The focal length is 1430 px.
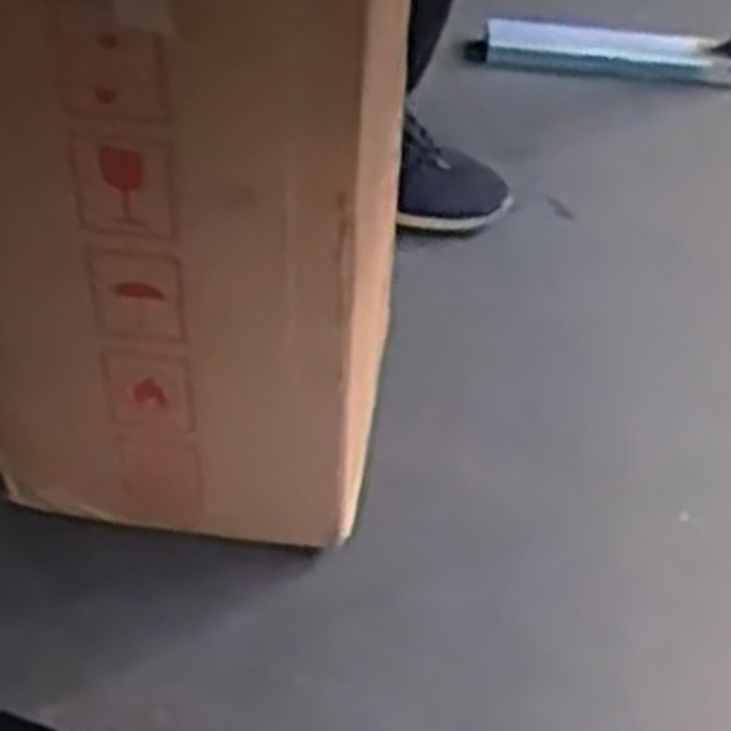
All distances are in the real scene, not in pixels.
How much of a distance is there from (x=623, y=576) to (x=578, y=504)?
0.075m

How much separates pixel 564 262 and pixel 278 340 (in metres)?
0.503

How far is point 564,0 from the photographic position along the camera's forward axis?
1810 mm

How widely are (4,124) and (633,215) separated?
0.767 m

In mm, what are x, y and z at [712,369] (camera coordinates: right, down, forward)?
(327, 3, 1328)

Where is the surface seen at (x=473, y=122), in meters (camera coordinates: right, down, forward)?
(0.113, -0.252, 1.492)

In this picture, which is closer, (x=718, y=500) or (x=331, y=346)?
(x=331, y=346)

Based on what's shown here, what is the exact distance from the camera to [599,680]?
1.210 meters

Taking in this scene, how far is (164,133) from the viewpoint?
84.9cm

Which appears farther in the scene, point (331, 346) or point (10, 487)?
point (10, 487)

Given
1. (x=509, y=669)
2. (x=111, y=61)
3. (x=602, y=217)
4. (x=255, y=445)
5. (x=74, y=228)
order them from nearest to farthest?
1. (x=111, y=61)
2. (x=74, y=228)
3. (x=255, y=445)
4. (x=509, y=669)
5. (x=602, y=217)

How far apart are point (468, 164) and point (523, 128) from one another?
11.9 cm

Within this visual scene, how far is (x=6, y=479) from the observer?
1.137m

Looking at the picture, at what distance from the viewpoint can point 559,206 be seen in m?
1.450

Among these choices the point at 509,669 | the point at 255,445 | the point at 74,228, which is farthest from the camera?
the point at 509,669

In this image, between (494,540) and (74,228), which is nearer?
(74,228)

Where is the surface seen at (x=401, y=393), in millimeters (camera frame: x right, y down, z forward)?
(32, 25, 1250)

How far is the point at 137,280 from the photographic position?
94.8 centimetres

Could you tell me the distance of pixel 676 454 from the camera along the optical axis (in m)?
1.272

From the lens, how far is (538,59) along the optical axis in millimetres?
1602

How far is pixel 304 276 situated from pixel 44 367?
213 mm

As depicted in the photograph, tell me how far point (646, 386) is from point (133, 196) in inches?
23.35

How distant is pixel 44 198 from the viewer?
91.1 centimetres
